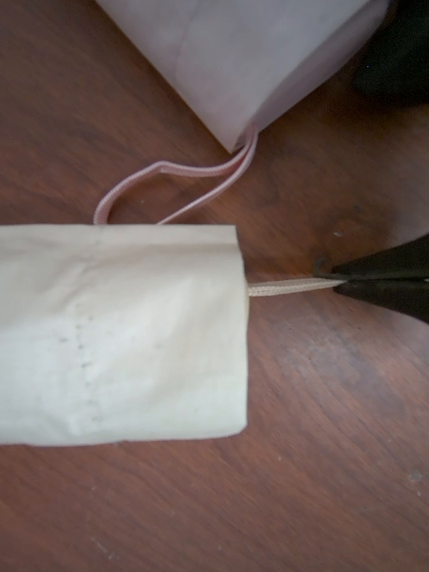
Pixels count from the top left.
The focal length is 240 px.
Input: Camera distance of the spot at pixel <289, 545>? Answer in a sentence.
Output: The spot at pixel <289, 545> is at a depth of 11.4 cm.
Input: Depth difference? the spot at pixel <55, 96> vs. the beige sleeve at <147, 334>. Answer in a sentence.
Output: The spot at pixel <55, 96> is farther from the camera than the beige sleeve at <147, 334> by 2.4 cm.
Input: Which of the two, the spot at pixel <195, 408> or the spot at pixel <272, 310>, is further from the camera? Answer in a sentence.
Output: Ranking the spot at pixel <195, 408> and the spot at pixel <272, 310> by depth, the farther comes out as the spot at pixel <272, 310>.
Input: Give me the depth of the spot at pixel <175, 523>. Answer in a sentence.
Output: From where the picture was taken, the spot at pixel <175, 523> is about 11.1 cm away.
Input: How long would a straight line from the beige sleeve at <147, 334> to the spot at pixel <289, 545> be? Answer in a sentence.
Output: The 3D distance between the beige sleeve at <147, 334> and the spot at pixel <289, 545> comes to 12.6 cm.
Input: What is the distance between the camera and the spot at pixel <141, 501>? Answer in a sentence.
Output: The spot at pixel <141, 501> has a depth from the camera of 10.9 cm.
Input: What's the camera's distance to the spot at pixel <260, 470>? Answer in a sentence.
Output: The spot at pixel <260, 470> appears at a camera distance of 10.8 cm.
